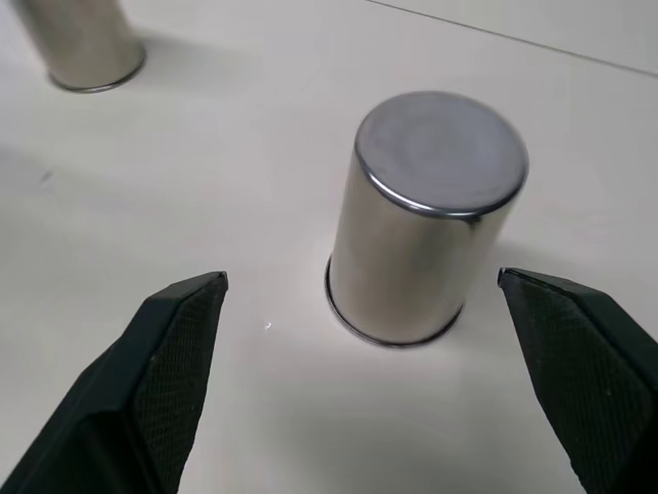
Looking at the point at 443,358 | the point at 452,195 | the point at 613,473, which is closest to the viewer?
the point at 613,473

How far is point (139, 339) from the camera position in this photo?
2.59 inches

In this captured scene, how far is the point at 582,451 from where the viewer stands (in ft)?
0.229

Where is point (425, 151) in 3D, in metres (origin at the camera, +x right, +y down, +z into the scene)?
(0.029, -0.027, 0.115)

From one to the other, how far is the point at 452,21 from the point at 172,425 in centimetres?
31.3

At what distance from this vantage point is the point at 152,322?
0.228ft

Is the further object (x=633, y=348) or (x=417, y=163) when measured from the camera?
(x=417, y=163)

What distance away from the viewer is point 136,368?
0.198ft

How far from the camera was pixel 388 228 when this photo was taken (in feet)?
0.383

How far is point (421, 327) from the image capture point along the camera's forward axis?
0.153 m

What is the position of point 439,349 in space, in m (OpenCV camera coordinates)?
(0.045, 0.040, 0.157)

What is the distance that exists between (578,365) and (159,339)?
0.073 meters

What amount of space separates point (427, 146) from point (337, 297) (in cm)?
7.4

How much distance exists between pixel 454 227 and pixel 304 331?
78 millimetres

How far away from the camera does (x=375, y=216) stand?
0.385 feet

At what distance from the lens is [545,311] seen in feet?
0.274

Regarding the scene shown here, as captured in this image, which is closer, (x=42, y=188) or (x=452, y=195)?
(x=452, y=195)

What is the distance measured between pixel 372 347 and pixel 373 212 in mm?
66

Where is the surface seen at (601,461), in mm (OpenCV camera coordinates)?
(45, 35, 65)

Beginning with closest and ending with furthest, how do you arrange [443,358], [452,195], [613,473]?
[613,473], [452,195], [443,358]

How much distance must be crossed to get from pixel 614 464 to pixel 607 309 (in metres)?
0.025

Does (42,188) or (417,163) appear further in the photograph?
(42,188)

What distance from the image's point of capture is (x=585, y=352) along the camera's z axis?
7.0 cm
